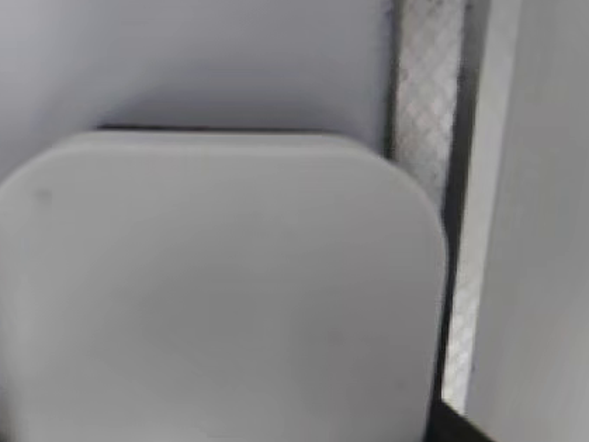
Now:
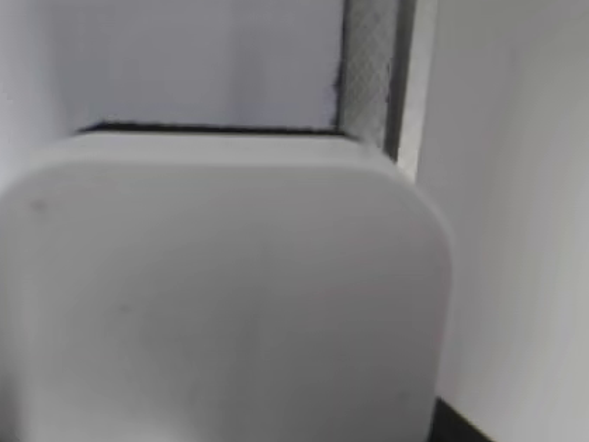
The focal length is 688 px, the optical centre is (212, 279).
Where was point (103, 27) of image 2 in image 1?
out of view
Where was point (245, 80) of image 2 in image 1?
out of view
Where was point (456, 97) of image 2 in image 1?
out of view
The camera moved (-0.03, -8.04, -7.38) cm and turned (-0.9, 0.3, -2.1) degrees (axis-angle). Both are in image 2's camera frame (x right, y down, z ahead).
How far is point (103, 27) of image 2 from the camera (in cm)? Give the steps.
Match in image 1: out of view, so can't triangulate
Estimated depth ≈ 15.1 cm
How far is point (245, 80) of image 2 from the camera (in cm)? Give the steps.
Match in image 1: out of view, so can't triangulate
Estimated depth ≈ 15.5 cm
